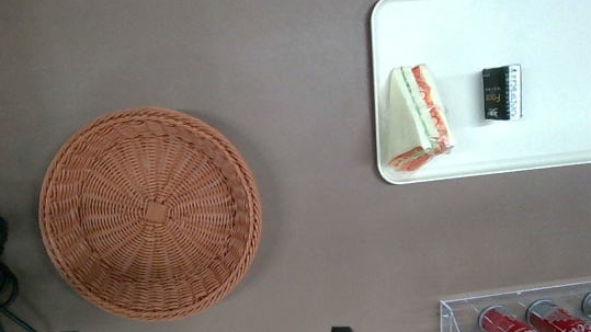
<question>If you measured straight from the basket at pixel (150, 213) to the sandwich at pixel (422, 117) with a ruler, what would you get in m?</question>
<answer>0.390</answer>
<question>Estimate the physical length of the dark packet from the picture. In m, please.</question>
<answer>0.071</answer>
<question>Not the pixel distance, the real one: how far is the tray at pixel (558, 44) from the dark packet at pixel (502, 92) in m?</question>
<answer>0.135</answer>
